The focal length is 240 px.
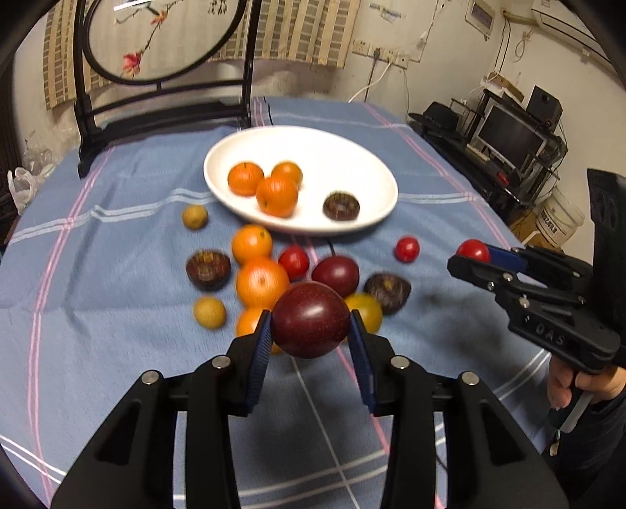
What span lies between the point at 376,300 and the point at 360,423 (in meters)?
0.104

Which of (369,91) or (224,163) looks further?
(369,91)

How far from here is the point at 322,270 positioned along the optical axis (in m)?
0.198

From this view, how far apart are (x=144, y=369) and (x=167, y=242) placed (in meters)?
0.130

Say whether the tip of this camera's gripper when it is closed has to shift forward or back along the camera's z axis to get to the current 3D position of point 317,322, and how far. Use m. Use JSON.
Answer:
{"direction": "back", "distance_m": 0.031}

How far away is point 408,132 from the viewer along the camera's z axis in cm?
53.8

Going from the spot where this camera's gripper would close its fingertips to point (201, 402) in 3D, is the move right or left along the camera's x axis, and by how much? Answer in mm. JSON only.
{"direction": "left", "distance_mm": 30}

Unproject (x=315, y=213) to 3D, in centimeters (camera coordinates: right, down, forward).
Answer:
(0.7, -5.2, 27.6)

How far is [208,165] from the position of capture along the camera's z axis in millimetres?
264

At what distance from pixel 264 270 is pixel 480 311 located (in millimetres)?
248

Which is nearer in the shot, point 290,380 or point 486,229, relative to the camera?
point 290,380

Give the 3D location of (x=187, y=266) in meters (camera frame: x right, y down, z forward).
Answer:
(-0.105, 0.008, 0.189)

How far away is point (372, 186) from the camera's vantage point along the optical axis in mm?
329

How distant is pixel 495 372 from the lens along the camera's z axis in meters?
0.178

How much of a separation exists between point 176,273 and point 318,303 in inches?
6.38

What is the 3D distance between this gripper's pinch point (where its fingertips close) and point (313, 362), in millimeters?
64

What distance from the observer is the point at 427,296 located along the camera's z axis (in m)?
0.231

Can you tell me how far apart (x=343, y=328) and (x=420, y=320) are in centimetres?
14.4

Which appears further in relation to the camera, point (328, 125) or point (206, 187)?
point (328, 125)

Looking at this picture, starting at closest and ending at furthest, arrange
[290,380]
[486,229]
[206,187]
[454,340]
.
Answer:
[290,380]
[454,340]
[206,187]
[486,229]

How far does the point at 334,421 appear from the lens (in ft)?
0.475

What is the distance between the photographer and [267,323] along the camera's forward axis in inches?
3.97

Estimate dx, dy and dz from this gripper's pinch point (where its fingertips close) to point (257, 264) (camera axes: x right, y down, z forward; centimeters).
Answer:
(-4.1, -3.0, 5.6)

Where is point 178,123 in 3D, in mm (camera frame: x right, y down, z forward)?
(-251, -257, 360)

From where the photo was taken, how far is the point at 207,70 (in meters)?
0.744

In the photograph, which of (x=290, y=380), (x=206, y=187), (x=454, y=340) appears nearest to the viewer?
(x=290, y=380)

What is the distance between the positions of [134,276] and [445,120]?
1.358m
